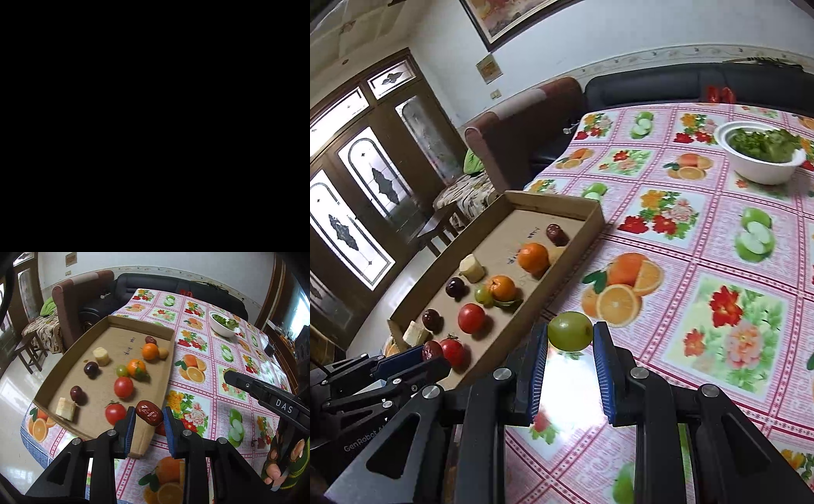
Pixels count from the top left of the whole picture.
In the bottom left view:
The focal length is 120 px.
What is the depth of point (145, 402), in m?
0.123
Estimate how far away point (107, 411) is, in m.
0.158
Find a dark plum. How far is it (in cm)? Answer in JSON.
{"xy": [76, 394], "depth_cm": 16.9}
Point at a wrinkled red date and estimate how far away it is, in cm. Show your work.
Location: (149, 414)
Edges: (137, 403), (161, 422)
Size in pixels = sqrt((161 - 137)^2 + (422 - 403)^2) = 31 px
Physical size ≈ 3.2 cm
Depth = focal length * physical size / size in pixels = 120 * 3.2 / 31 = 12.4 cm
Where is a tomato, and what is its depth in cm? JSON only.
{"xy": [115, 414], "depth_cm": 15.7}
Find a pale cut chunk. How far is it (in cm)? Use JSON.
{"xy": [66, 409], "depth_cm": 14.9}
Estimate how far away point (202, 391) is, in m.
0.233
